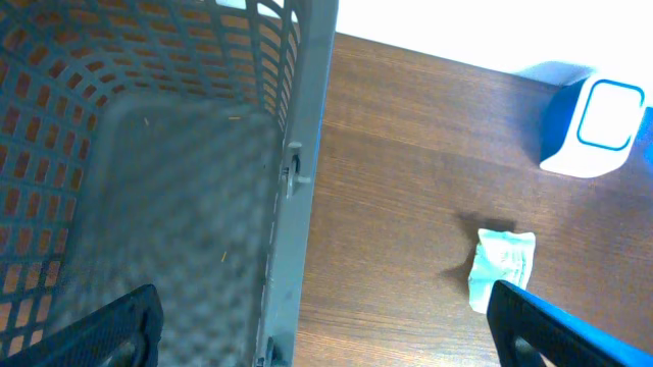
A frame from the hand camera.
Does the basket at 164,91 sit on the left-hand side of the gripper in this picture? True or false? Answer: True
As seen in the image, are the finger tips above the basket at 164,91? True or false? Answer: False
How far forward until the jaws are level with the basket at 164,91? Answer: 37 cm
